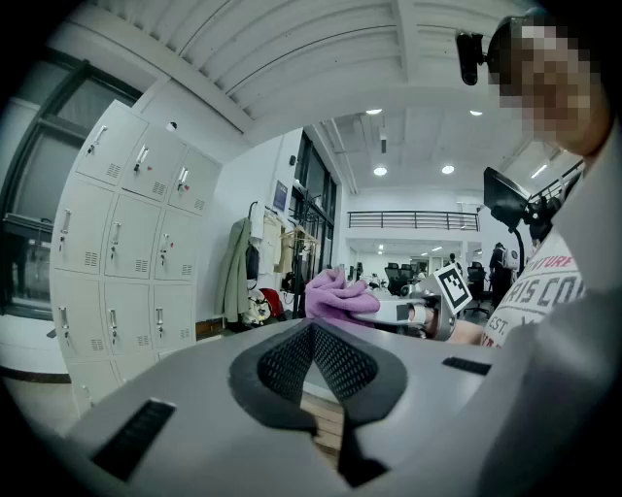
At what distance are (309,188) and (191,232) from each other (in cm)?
358.6

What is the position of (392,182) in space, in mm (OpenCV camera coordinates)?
(3705, -3028, 5992)

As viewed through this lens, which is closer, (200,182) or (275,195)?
(200,182)

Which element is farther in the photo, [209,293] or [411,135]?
[411,135]

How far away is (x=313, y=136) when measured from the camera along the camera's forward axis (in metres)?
3.738

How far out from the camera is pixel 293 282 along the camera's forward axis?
2.403 metres

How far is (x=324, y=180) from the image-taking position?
507.6cm

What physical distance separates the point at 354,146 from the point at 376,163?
124.6 cm

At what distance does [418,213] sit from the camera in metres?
5.670

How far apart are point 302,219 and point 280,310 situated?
230.0 centimetres

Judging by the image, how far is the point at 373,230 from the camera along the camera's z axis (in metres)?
6.287

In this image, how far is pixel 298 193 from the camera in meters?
3.423

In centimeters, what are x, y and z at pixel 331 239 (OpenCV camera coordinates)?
(79.4, -35.6, 583.1)

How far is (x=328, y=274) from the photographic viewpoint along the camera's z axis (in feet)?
0.637

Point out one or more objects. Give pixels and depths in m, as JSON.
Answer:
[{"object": "purple cloth", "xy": [335, 295], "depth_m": 0.164}]

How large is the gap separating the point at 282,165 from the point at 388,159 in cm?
463.9

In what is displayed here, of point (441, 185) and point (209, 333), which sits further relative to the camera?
point (441, 185)

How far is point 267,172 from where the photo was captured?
2074mm
